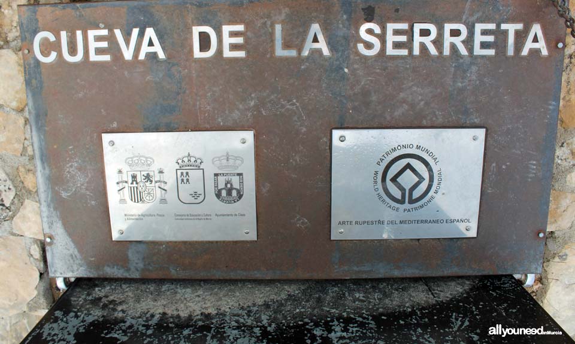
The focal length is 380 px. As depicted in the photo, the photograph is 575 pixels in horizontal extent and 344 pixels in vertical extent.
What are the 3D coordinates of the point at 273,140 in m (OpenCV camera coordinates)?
(-0.03, -0.08, 0.90)

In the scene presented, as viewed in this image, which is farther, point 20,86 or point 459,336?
point 20,86

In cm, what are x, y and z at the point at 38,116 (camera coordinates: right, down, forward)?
(-59, -13, 90)

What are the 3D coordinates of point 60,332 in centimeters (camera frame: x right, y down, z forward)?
(-49, 34, 82)

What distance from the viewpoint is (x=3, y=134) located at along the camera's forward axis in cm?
100

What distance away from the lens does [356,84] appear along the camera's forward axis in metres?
0.88

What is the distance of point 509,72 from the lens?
87cm

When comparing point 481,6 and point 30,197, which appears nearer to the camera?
point 481,6

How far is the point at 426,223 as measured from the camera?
3.07 ft

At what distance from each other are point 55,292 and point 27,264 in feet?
0.36

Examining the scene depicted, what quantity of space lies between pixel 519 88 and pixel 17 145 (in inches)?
49.7

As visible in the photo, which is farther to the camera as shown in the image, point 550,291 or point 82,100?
point 550,291

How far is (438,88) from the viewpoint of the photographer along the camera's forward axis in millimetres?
878

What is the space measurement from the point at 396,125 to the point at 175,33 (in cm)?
55

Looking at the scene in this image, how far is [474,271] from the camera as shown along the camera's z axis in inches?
37.6

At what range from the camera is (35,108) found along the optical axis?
901 millimetres

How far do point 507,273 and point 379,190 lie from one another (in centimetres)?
39

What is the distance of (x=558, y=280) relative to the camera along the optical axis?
106cm

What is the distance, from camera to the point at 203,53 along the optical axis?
87cm

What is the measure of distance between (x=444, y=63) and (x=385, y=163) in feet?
0.86

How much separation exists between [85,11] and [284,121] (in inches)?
20.2
